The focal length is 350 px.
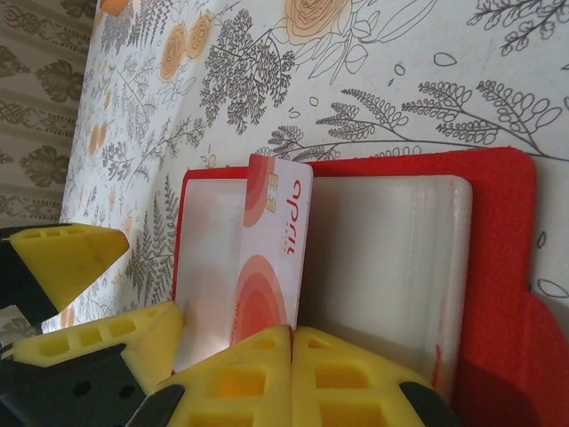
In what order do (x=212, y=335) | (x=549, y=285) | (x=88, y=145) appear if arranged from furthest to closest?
(x=88, y=145)
(x=212, y=335)
(x=549, y=285)

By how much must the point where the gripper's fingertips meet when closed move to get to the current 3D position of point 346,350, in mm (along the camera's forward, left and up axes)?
(-18, -12, 6)

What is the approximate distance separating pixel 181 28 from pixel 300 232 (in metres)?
0.212

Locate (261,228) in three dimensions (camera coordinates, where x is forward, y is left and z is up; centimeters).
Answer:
(10.7, 0.8, -0.5)

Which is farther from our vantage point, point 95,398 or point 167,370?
point 167,370

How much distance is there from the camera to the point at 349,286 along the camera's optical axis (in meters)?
0.093

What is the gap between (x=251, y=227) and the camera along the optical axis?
0.374ft

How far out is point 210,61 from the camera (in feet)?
0.640

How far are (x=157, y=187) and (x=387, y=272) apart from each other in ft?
0.610

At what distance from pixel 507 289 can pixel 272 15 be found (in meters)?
0.143

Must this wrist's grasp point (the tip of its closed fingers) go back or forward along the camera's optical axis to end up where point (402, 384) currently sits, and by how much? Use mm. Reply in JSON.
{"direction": "back", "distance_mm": 30}

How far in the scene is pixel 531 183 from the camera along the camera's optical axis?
6.9 centimetres

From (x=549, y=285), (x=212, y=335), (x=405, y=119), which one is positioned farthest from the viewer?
(x=212, y=335)

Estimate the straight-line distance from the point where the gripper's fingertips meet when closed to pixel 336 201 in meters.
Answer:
0.042

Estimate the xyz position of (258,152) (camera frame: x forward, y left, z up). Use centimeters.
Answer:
(14.8, 1.2, 2.6)

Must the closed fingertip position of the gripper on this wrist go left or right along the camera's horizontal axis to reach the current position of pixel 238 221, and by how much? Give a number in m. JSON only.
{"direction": "left", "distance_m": 0.020}

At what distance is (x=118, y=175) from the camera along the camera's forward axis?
0.304m

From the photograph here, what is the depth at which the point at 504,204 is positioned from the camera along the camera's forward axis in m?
0.072

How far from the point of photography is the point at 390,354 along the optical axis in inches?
3.22

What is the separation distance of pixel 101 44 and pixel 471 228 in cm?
50.9

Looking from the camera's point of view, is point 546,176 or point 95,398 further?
point 95,398

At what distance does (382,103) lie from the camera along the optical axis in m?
0.103

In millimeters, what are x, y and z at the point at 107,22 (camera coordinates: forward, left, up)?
(433, 227, 241)

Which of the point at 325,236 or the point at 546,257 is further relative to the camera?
the point at 325,236

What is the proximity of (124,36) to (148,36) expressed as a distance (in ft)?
0.297

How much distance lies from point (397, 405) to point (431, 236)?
3.6 centimetres

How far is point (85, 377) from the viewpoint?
0.120m
